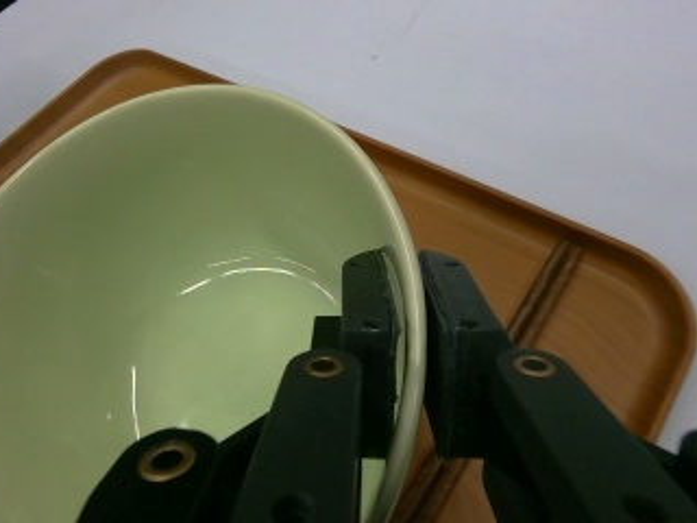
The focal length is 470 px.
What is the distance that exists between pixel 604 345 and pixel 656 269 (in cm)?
3.5

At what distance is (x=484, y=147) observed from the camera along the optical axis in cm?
23.7

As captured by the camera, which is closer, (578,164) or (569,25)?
(578,164)

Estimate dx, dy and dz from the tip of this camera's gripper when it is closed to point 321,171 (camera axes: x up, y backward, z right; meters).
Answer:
(0.033, -0.016, -0.018)

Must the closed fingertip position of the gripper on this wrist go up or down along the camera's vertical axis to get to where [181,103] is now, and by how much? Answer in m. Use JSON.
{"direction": "up", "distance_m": 0.055}

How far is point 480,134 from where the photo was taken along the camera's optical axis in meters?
0.242

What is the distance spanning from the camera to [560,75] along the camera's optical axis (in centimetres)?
25.0

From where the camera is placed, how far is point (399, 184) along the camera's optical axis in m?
0.233

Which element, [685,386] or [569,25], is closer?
[685,386]

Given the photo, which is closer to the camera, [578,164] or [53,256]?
[53,256]

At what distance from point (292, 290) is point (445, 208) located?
0.289ft

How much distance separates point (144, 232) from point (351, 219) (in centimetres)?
8.6

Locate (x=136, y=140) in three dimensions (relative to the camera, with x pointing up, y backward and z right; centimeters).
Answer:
(3.9, -15.1, -6.8)

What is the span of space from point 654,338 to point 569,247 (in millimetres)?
47

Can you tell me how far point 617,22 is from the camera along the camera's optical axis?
260 mm

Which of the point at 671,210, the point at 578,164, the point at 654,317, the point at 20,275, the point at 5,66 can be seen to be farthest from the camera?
the point at 5,66

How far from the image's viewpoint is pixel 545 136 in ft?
0.762

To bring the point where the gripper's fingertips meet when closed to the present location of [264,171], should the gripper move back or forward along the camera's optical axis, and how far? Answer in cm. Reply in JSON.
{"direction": "forward", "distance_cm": 4.0}

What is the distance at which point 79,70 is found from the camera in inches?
13.94

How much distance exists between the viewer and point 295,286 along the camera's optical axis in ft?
0.566

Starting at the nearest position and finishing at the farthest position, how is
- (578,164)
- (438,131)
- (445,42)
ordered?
1. (578,164)
2. (438,131)
3. (445,42)

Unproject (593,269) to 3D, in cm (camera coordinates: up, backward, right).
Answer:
(-0.3, -18.9, 9.9)

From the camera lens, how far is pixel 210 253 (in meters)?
0.178

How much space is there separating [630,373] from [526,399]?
0.133 m

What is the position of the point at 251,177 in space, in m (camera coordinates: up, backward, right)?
(0.028, -0.158, -0.032)

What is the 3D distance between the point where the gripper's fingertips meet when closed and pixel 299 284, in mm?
67
